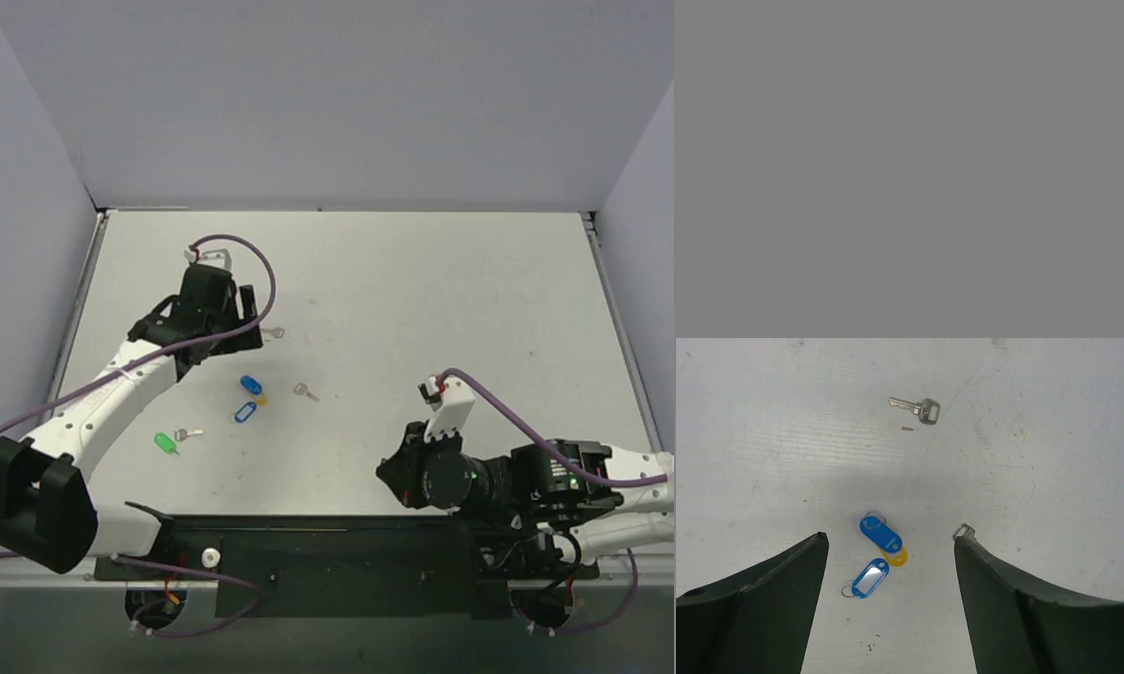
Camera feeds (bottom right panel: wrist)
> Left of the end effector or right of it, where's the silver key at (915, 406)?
right
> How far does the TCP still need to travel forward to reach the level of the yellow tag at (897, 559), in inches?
2.5
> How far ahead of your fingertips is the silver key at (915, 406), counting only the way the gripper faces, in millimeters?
173
